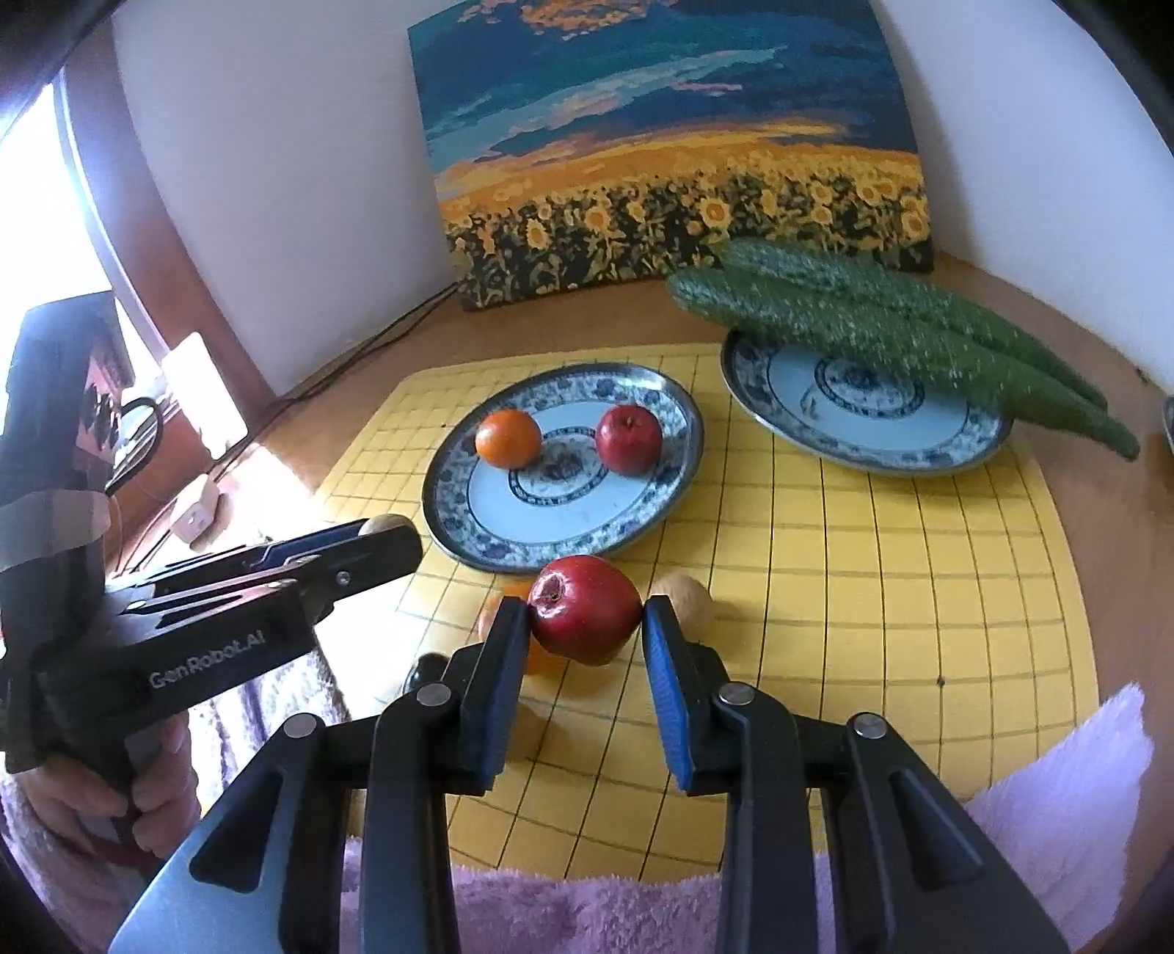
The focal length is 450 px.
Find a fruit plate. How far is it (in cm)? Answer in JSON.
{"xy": [499, 521], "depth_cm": 21.8}
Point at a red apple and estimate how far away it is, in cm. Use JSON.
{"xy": [585, 607], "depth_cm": 11.1}
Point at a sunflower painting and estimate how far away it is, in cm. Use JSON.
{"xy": [605, 140], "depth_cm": 32.8}
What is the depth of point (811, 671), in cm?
13.6
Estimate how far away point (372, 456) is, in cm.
30.4
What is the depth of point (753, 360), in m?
0.244
